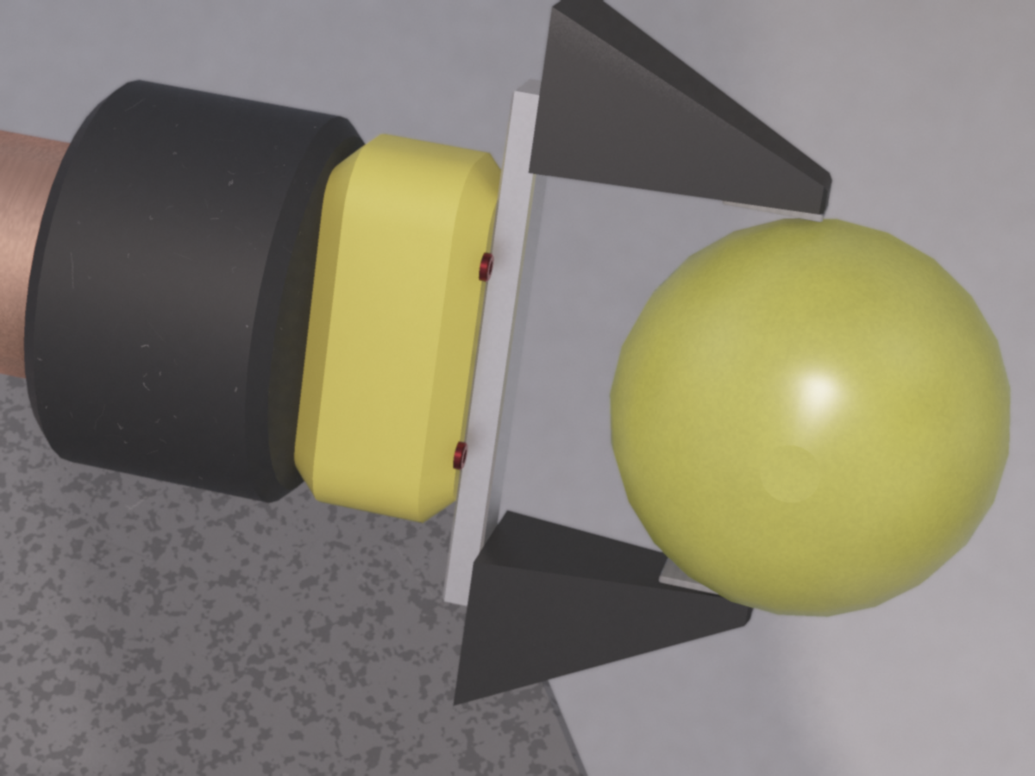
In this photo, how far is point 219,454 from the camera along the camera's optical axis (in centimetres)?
41.1

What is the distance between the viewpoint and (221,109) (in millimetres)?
418

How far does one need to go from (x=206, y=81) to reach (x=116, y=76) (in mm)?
69

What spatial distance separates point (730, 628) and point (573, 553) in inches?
1.21

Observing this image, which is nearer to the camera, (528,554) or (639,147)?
(639,147)

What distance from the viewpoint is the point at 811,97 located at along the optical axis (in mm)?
1849

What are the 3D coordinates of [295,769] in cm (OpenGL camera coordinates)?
(-4.9, -8.5, -54.2)

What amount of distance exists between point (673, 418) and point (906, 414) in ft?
0.12

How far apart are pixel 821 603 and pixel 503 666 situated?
6.2 centimetres

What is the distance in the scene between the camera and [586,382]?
1702 mm

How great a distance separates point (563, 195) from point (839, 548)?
1.42 metres

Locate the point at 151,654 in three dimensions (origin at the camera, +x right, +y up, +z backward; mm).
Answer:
(-83, -61, -557)

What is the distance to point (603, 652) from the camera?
42.8 cm

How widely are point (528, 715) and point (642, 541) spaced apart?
3.561ft

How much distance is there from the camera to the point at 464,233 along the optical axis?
407mm

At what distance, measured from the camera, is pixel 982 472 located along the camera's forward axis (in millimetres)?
393

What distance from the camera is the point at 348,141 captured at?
1.389ft

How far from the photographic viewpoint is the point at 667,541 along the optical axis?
1.322 feet

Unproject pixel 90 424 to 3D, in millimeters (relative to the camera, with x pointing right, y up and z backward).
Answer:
(-72, -6, -414)
